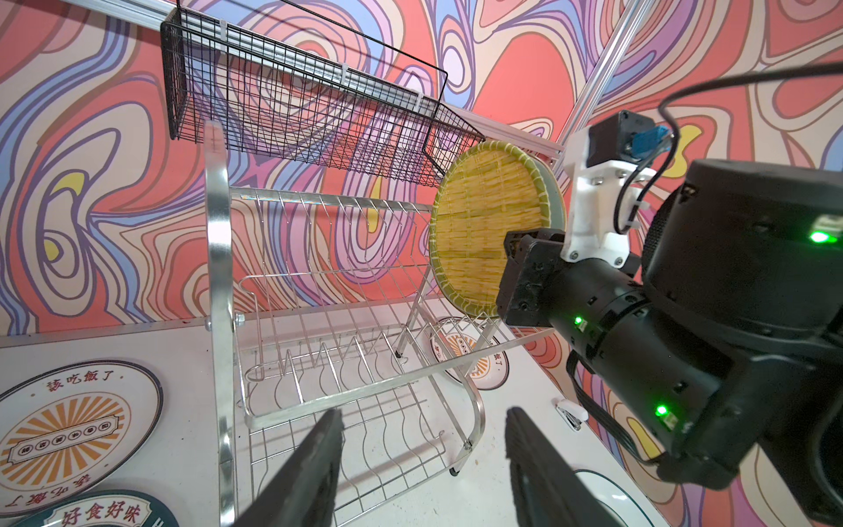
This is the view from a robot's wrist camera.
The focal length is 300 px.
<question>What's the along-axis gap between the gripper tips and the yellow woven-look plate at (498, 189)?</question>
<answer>Around 29.0 cm forward.</answer>
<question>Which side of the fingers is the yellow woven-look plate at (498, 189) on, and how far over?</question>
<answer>About 9.4 cm to the right, I think.</answer>
